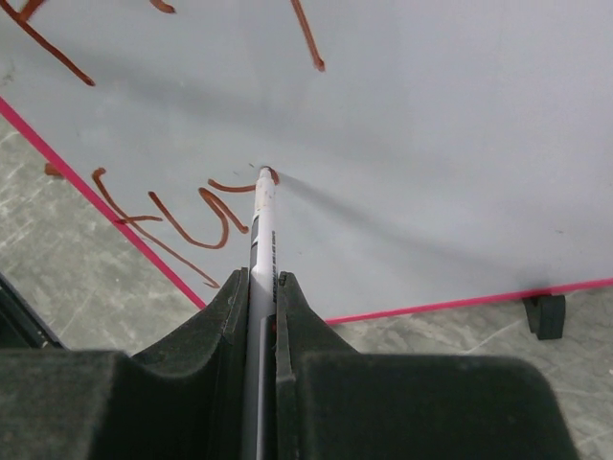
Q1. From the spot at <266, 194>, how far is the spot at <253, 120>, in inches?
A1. 1.2 in

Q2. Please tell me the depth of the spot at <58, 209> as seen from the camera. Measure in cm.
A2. 40.1 cm

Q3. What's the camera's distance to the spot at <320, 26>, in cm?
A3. 13.3 cm

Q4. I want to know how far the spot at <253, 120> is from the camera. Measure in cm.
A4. 16.1 cm

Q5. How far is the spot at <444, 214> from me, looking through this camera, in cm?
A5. 20.3 cm

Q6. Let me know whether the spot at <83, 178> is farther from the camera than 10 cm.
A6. Yep

